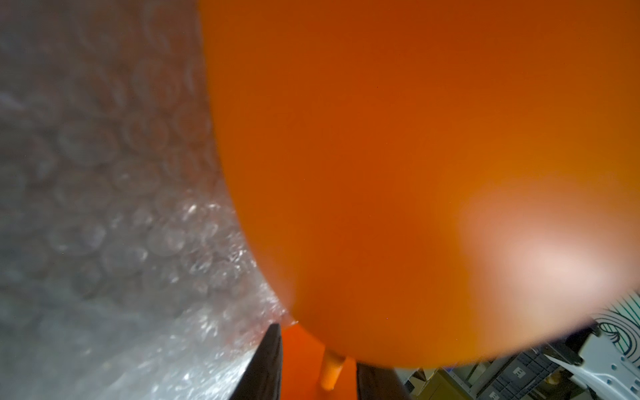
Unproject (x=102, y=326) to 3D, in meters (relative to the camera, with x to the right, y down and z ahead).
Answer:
(-0.066, 0.036, 0.070)

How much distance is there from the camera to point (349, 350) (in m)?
0.070

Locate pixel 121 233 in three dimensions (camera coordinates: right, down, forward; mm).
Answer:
(-54, 8, 62)

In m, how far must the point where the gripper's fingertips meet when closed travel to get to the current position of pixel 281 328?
0.044

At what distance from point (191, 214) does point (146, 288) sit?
0.091ft

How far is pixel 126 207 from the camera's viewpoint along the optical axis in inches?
2.37

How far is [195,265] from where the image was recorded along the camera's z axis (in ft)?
0.262

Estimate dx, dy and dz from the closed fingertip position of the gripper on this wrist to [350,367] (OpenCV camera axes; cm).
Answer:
(1.5, 1.4, -0.1)

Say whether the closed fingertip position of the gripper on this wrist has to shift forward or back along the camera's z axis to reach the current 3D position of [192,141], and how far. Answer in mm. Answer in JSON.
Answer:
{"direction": "back", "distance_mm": 32}

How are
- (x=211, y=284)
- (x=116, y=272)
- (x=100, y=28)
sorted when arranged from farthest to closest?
(x=211, y=284) → (x=116, y=272) → (x=100, y=28)

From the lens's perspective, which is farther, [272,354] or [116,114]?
[272,354]

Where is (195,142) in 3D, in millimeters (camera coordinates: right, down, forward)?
(-34, -16, 63)

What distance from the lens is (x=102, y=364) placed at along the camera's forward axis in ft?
0.246

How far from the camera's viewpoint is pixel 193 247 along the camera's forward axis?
7.7cm

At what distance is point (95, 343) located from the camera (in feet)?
0.232

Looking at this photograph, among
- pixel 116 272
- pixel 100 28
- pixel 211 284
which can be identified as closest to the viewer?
pixel 100 28

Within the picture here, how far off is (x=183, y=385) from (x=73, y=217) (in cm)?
8.9

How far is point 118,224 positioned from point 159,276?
22 mm

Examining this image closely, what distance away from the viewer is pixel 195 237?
7.5 cm

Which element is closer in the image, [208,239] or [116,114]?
[116,114]

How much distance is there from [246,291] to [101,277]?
0.166 ft

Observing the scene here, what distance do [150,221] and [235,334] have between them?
7.1 cm

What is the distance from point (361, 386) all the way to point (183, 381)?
0.084 meters

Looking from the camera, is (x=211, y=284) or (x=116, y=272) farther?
(x=211, y=284)

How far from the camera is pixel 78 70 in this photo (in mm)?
45

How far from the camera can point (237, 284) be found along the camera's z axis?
0.314 feet
